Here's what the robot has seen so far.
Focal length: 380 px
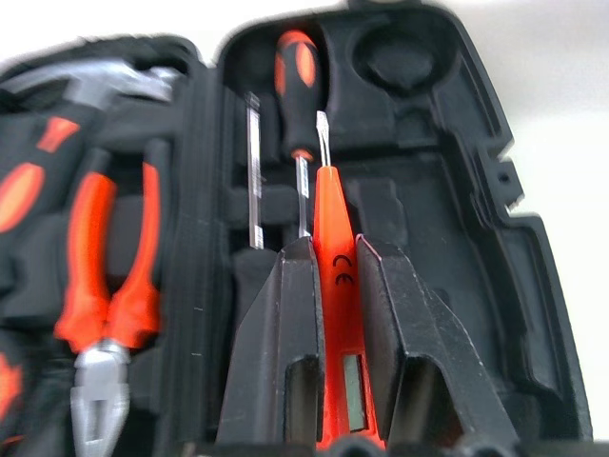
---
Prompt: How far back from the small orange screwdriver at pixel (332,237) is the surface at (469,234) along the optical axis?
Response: roughly 0.080 meters

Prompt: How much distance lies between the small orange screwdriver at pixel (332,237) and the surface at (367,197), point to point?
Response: roughly 0.084 meters

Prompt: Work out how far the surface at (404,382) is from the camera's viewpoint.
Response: roughly 0.061 meters

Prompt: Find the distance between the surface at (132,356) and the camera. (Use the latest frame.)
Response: roughly 0.158 meters

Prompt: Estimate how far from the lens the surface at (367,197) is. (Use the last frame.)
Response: roughly 0.174 meters

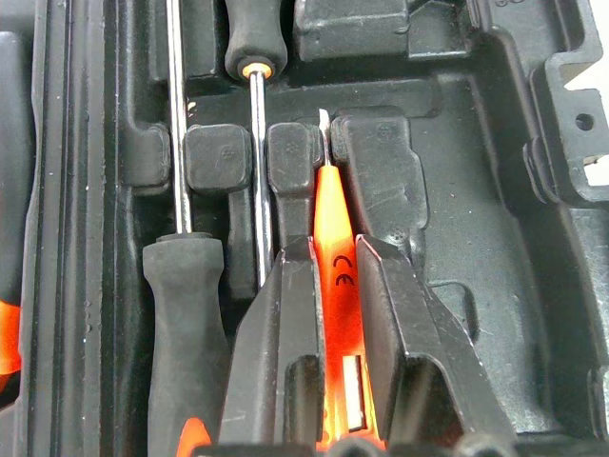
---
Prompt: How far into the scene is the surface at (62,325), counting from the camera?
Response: roughly 0.096 meters

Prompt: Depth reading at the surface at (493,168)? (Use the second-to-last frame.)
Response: roughly 0.166 meters

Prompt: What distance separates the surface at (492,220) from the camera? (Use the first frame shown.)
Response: roughly 0.163 meters

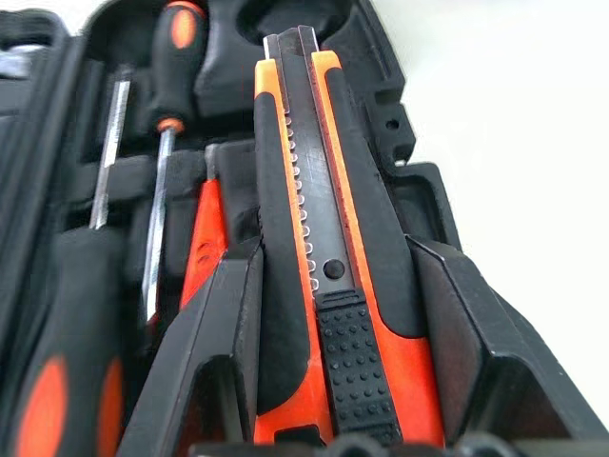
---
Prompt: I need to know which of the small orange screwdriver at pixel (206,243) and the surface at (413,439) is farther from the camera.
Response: the small orange screwdriver at pixel (206,243)

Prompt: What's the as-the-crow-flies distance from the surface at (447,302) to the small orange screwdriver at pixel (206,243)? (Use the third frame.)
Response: roughly 0.079 meters

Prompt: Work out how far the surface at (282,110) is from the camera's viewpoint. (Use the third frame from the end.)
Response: roughly 0.202 meters

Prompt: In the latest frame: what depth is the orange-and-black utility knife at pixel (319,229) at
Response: roughly 0.104 meters

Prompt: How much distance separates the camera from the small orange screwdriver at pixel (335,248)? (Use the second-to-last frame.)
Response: roughly 0.102 meters

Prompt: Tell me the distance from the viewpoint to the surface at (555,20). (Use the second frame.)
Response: roughly 0.112 meters

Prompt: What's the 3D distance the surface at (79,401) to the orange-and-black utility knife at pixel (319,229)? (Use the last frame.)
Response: roughly 0.081 meters

